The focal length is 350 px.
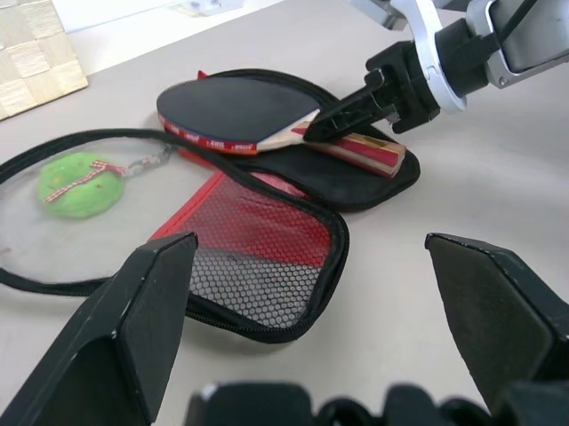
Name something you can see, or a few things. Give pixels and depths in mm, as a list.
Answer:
- table tennis paddle (236, 112): 323 mm
- case (267, 266): 207 mm

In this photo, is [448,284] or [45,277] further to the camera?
[45,277]

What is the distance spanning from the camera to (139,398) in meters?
0.065

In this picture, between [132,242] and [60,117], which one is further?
[60,117]

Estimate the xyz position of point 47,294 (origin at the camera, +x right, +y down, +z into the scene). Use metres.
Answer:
(-0.126, 0.041, 0.187)

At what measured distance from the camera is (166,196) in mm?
256

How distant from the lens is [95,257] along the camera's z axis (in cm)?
21.5

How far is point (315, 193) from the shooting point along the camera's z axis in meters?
0.244

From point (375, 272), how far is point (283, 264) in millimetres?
56

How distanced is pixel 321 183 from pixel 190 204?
0.306 ft

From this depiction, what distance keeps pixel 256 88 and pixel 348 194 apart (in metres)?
0.183

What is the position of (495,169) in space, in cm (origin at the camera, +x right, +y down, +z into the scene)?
(17.1, -3.8, 27.9)

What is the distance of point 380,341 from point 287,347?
0.047m

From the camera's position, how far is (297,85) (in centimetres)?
36.9

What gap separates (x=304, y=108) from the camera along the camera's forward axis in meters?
0.333

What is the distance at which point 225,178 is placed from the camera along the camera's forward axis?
260 millimetres

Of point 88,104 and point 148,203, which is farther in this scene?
point 88,104

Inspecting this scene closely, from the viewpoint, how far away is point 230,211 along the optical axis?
9.37 inches
